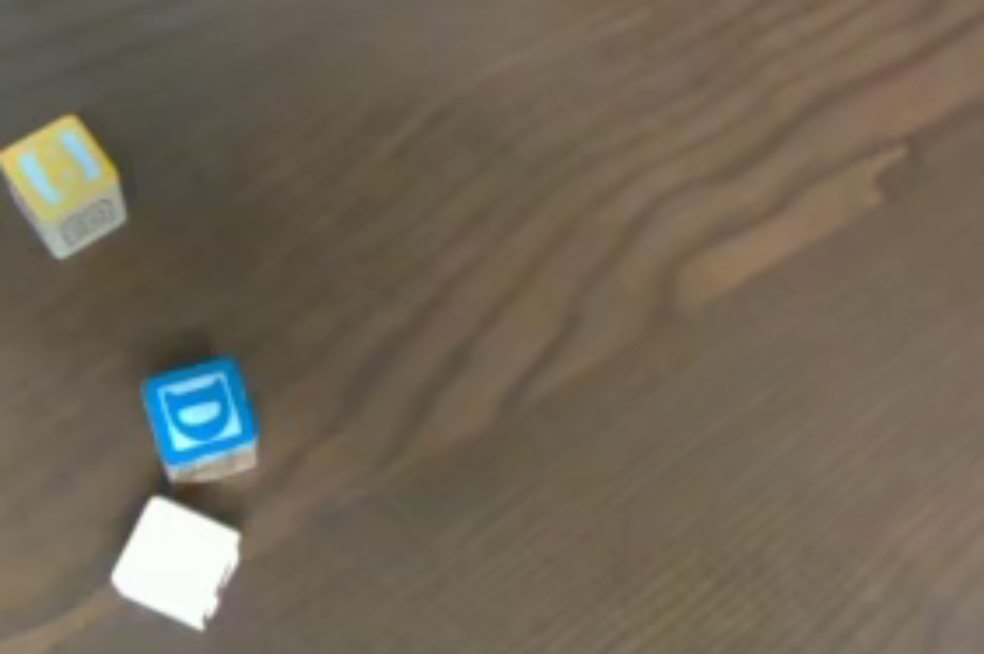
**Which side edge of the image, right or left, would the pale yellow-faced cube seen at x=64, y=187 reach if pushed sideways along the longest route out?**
Right

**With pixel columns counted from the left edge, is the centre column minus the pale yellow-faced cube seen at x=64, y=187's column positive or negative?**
Positive

